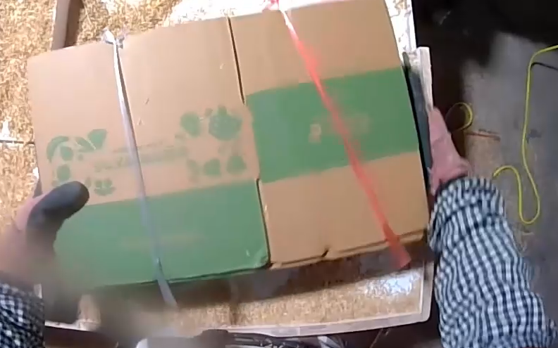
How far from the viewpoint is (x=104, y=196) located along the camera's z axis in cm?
44.1

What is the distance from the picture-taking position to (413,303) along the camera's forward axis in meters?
0.62

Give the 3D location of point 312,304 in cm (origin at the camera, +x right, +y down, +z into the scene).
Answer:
(5.0, 19.1, 61.0)

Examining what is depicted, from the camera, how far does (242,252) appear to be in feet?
1.49

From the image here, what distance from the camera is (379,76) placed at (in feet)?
1.49

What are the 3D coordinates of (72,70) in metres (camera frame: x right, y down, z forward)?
(-0.228, -0.110, 0.427)

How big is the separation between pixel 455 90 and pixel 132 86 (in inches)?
47.49

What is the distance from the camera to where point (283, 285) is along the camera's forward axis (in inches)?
23.79

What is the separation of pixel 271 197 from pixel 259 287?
0.649 ft

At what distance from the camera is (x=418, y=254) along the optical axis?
2.060ft

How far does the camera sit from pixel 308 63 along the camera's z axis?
1.468ft

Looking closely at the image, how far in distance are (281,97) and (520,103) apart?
126.2 cm

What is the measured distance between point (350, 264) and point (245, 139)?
0.917 ft

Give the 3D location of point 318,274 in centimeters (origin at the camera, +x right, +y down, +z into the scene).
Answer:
(5.8, 14.6, 61.1)

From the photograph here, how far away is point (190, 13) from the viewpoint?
57.4 cm

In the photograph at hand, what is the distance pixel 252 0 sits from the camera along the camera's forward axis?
0.59 metres
